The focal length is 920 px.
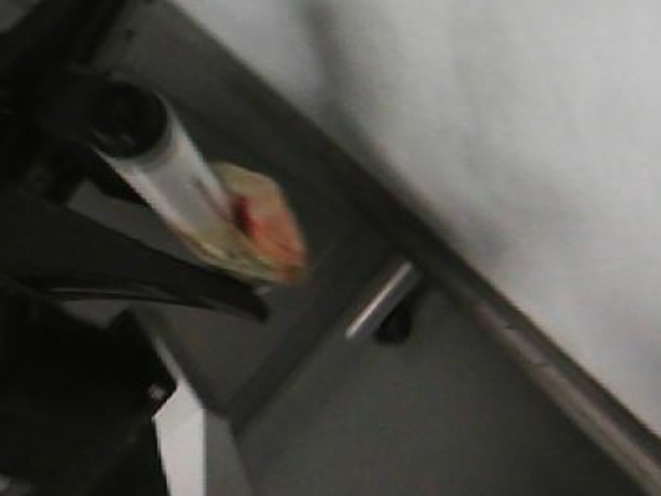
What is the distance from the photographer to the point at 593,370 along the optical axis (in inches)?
10.76

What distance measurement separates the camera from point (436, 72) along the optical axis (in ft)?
0.972

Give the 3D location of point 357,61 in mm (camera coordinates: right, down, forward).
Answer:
(10, -70, 348)

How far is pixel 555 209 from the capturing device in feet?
0.858

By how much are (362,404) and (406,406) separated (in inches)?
3.60

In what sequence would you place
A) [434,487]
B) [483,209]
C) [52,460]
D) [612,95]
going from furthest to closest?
[434,487] > [52,460] > [483,209] > [612,95]

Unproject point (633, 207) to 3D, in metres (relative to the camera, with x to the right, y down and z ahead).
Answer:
(0.077, -0.010, 0.229)

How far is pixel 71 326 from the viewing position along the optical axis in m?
0.513

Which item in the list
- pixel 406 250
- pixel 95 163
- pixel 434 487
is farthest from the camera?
pixel 434 487

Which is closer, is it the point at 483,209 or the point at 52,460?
the point at 483,209

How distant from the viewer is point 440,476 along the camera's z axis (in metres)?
1.382

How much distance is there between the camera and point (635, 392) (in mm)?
258

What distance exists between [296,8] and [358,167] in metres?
0.070

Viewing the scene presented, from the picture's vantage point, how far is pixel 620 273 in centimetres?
24.5

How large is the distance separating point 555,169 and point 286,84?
0.193m

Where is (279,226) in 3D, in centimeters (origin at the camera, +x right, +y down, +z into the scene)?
(-1.4, -0.6, 26.1)

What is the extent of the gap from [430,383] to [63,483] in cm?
136.8

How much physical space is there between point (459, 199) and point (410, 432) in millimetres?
1173

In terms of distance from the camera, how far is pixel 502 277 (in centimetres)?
30.4

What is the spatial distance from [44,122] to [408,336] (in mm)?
1267

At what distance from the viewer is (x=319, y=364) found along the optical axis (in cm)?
161.3

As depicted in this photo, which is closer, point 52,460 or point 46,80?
point 46,80

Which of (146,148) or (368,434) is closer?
(146,148)
